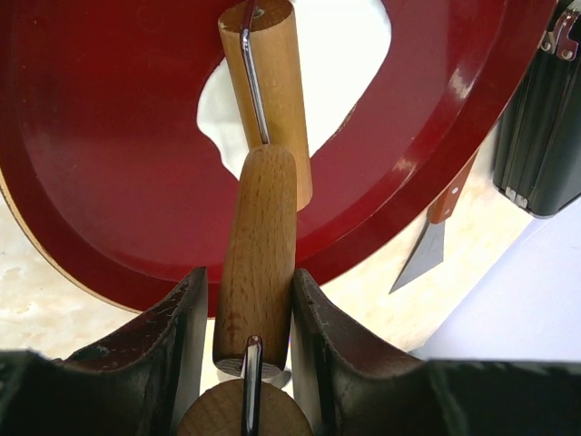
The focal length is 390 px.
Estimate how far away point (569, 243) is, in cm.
52.6
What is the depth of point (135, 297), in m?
0.225
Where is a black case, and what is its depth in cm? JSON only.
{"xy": [570, 122], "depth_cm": 26.2}
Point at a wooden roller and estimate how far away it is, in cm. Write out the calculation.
Location: (258, 270)
Endpoints: (225, 257), (293, 263)
Size in pixels = √((293 − 225)² + (263 − 257)²) = 68 px
Physical size ≈ 2.4 cm
Depth = focal length × physical size ÷ size in pixels = 390 × 2.4 ÷ 68 = 13.8 cm
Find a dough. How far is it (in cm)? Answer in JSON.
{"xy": [343, 26], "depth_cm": 18.1}
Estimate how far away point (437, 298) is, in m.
0.586
